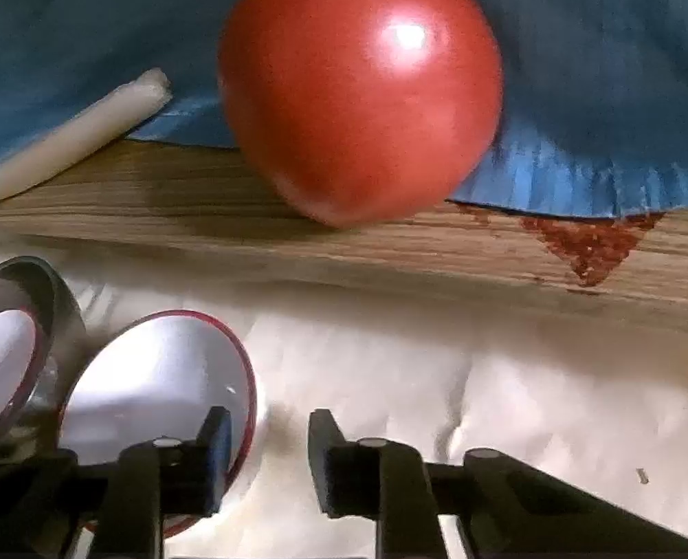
<question>Which is nearer in depth, the wooden board @ (503, 247) or the point at (300, 33)?</question>
<answer>The point at (300, 33).</answer>
<question>How far back is the point at (10, 28) relative to the tomato @ (362, 79), as seen by the camera? In millimetres, please.</question>
<answer>90 millimeters.</answer>
<question>the point at (47, 126) or the point at (339, 60) nearer to camera</question>
<answer>The point at (339, 60).</answer>
<question>how far away is the point at (467, 289) from the wooden board @ (503, 247)
In millimetres, please.</question>
<answer>14 millimeters.</answer>
